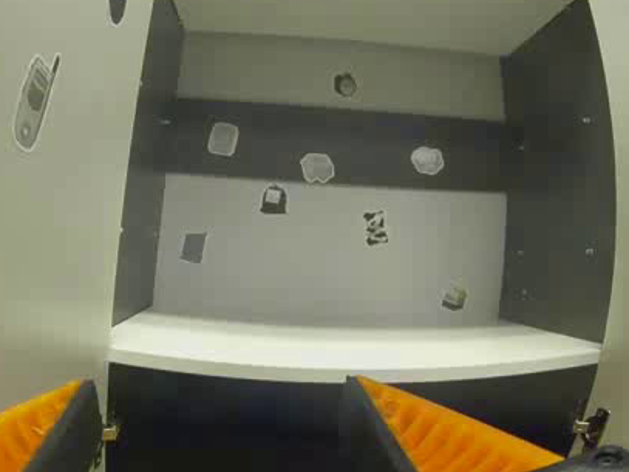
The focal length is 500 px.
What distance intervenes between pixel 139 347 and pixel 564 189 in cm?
50.4

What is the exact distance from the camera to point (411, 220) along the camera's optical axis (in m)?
0.695

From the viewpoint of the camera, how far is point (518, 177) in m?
0.663

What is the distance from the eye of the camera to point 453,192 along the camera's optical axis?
2.290 feet

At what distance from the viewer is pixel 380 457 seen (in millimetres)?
122

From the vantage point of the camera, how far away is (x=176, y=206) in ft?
2.138

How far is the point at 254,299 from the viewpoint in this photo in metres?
0.677

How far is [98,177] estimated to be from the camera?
0.308m

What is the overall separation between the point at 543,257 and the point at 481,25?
0.351 m

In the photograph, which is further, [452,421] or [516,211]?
[516,211]

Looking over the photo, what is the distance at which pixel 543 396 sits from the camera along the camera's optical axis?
1.721ft

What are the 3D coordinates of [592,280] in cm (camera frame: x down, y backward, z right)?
(6.9, -48.3, 30.6)

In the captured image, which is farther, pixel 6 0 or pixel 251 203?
pixel 251 203

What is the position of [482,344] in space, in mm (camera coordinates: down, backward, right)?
(146, -539, 195)

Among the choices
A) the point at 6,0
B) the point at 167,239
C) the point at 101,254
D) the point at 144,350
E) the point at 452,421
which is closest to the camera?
the point at 452,421

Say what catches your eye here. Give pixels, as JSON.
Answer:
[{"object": "shelves", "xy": [351, 344]}]

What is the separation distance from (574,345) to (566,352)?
31 mm

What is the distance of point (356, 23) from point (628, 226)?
0.448m
